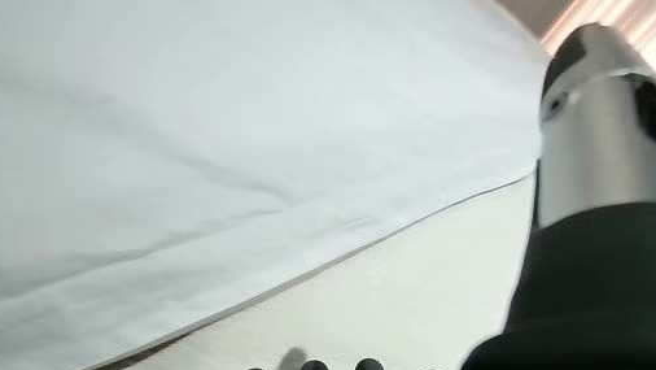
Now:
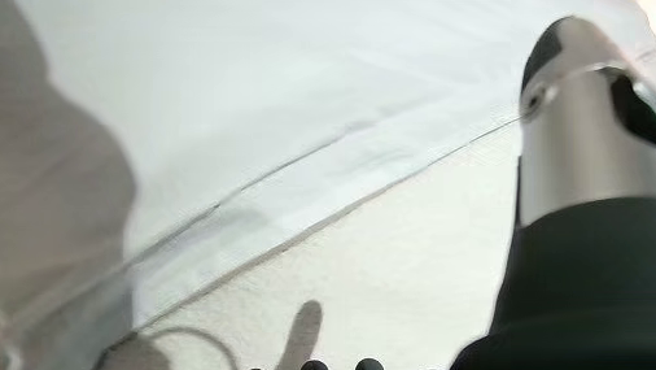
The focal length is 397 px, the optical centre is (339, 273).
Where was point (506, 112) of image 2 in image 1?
[472, 181]
